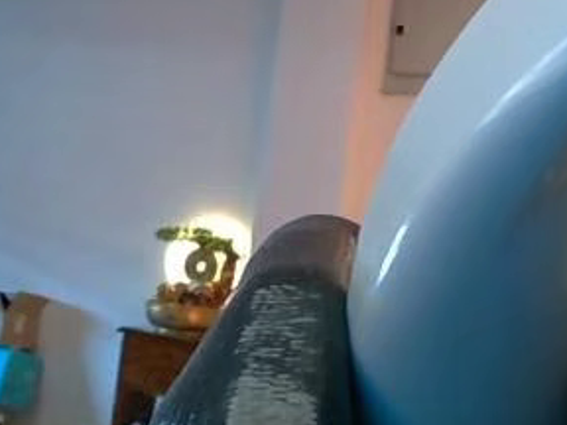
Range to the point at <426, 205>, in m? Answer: 0.060 metres
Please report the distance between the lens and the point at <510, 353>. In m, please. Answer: 0.061 metres
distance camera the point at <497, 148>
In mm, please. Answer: 57 millimetres
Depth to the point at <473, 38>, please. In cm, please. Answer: 6.9 centimetres
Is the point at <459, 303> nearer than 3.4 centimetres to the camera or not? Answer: no
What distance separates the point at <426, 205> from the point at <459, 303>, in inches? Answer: 0.3 inches
